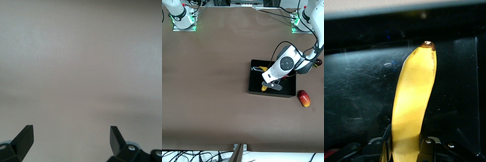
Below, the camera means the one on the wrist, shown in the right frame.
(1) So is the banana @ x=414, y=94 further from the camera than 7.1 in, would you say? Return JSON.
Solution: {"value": false}
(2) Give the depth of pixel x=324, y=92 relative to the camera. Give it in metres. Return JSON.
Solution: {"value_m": 0.189}
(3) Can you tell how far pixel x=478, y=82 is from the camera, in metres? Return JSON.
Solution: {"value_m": 0.199}
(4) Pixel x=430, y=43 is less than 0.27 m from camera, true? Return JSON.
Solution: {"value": true}
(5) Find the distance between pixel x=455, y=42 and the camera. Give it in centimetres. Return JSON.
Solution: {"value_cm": 18.6}
